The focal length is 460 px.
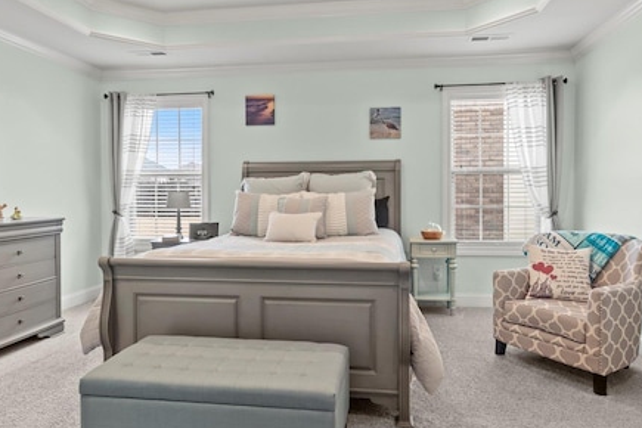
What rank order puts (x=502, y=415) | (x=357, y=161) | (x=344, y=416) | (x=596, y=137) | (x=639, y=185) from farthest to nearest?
(x=357, y=161), (x=596, y=137), (x=639, y=185), (x=502, y=415), (x=344, y=416)

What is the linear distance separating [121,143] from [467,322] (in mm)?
3973

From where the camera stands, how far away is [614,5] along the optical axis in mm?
3397

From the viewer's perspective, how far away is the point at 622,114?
360cm

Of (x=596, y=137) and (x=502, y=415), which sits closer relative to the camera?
(x=502, y=415)

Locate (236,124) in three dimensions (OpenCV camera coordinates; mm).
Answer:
(-914, -967, 4957)

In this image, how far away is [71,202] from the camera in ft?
15.3

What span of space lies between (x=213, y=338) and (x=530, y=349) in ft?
6.65

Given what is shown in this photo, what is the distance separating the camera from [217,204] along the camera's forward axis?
5015 millimetres

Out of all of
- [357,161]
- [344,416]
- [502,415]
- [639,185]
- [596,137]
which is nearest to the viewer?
[344,416]

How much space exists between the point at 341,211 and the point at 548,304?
1695mm

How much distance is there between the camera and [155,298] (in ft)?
7.94

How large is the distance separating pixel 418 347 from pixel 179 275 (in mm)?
1260

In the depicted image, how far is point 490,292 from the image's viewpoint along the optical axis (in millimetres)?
4677

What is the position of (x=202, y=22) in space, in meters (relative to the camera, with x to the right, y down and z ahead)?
(-1.10, -1.78, 4.24)

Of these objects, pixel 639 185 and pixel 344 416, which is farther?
pixel 639 185

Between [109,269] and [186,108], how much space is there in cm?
302

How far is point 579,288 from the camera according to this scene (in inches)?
123

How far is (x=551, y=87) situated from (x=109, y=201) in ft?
15.5

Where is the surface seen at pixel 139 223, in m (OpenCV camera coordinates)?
(-2.06, 0.11, 5.18)

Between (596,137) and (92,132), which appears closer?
(596,137)

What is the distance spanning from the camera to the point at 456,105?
4.73 m

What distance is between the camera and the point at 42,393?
2.63 m
